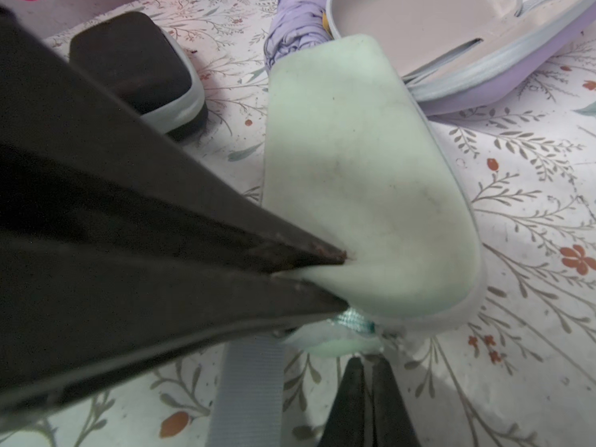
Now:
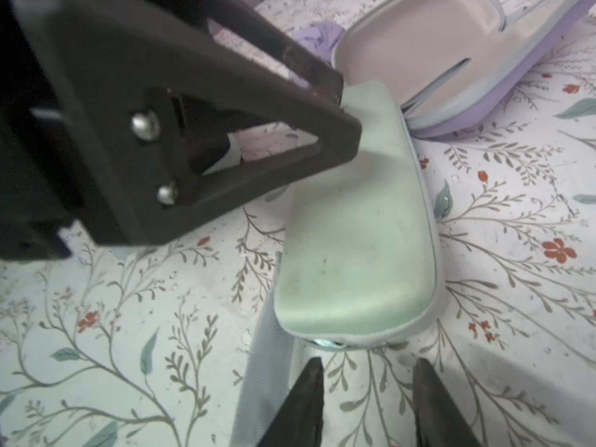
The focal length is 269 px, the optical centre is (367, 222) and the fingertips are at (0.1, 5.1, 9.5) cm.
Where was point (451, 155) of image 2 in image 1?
[457, 136]
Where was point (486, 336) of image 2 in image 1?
[490, 355]
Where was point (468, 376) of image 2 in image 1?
[465, 405]
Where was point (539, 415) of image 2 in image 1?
out of view
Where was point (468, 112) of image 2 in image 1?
[485, 86]
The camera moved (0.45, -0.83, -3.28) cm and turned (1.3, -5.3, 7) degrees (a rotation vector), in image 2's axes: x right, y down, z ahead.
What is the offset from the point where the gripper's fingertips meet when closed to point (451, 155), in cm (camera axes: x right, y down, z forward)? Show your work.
Same point in image 1: (457, 136)
Lens distortion: small
With the camera's turn undone = (457, 136) rotated by (-1.3, 5.3, -7) degrees = (473, 128)
Disparity in y = 128 - 155 = -27 px
Pixels from centre = 128 - 222 = -94 px
Depth = (focal length * move down - pixels from centre * move ahead) / disparity = (269 * (-0.83) - (-94) * (-3.28)) / (-27) = (-223.27 - 308.32) / (-27) = -531.59 / (-27) = 19.7 cm
Right of the camera ≈ 6.1 cm
Down from the camera ≈ -4.5 cm
From the fingertips = (right, down, depth) - fingertips = (6.1, -4.5, 19.7) - (0.1, 5.1, 9.5) = (6.0, -9.6, 10.2) cm
Is that point where the fingertips would close? no
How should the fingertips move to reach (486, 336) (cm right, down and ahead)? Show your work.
Same point in image 1: (490, 355)
Lens distortion: small
With the camera's turn undone = (490, 355) rotated by (-1.3, 5.3, -7) degrees = (540, 351)
Disparity in x = 540 - 486 = 54 px
Pixels from centre = 540 - 367 = 173 px
Depth = (focal length * move right - pixels from centre * move ahead) / disparity = (269 * 0.45 - 173 * (-3.28)) / 54 = (121.05 - (-567.44)) / 54 = 688.49 / 54 = 12.7 cm
Right of the camera ≈ 5.6 cm
Down from the camera ≈ 5.0 cm
From the fingertips = (right, down, depth) - fingertips = (5.6, 5.0, 12.7) - (0.1, 5.1, 9.5) = (5.5, -0.1, 3.2) cm
Is that point where the fingertips would close? no
